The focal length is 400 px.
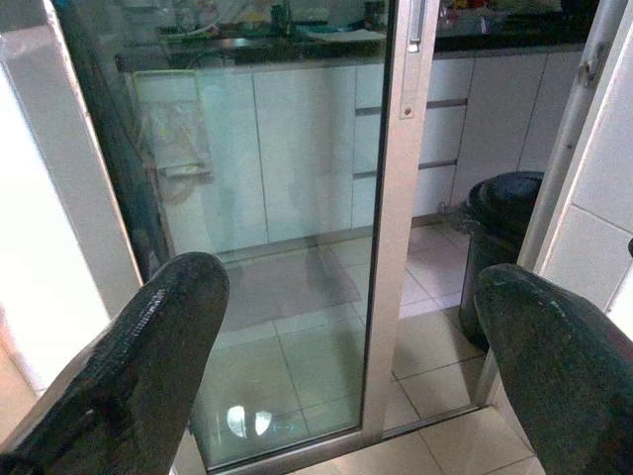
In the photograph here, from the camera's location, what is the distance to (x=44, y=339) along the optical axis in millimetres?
354

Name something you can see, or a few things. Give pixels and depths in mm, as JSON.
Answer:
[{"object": "black bin", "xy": [498, 213], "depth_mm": 987}]

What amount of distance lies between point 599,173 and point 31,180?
739 mm

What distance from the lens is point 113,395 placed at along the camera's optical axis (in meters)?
0.06

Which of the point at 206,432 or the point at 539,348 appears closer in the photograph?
the point at 539,348

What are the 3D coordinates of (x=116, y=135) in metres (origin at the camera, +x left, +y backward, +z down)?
(0.229, -0.460, -0.115)

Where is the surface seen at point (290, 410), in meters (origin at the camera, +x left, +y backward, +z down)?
(0.060, -0.873, 0.376)

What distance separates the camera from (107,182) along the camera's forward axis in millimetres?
428

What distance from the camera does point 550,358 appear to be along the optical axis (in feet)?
0.24

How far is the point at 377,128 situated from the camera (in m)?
0.57

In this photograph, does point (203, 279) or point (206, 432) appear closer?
point (203, 279)

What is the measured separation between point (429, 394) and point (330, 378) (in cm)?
36.1

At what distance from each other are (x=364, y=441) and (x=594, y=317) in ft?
3.21

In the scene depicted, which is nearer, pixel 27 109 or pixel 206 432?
pixel 27 109

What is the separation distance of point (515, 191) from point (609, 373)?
1.06 meters

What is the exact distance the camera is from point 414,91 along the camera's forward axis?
0.54m

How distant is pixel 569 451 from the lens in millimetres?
69

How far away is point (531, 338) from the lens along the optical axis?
0.260ft
